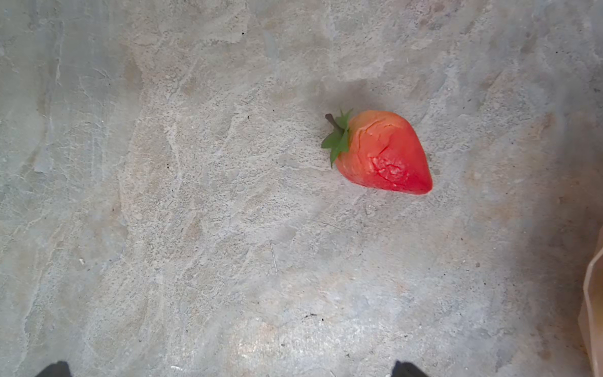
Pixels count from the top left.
### Do you have the red strawberry in sight?
Yes.

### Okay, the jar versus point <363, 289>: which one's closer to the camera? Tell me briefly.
I can't find the jar in this picture.

### How far off is point <75, 92> from point <78, 273>? [cm] Tell me briefly.
I'd say 13.1 cm.

